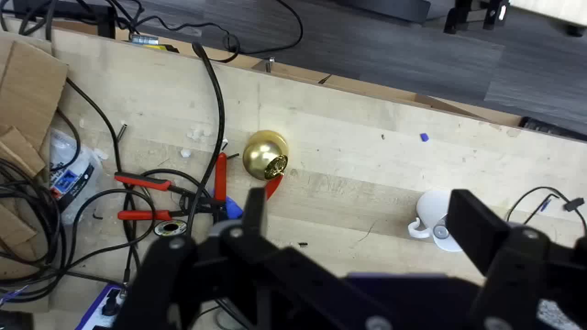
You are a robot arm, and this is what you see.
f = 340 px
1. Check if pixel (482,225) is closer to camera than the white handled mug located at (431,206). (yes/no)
Yes
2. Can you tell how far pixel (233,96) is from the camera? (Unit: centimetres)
50.7 cm, roughly.
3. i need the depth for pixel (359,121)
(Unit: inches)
It's about 20.7 in away.
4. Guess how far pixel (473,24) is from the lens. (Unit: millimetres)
Around 1216 mm.
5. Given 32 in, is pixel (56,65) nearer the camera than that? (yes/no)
Yes
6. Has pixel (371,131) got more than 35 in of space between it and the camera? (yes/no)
No
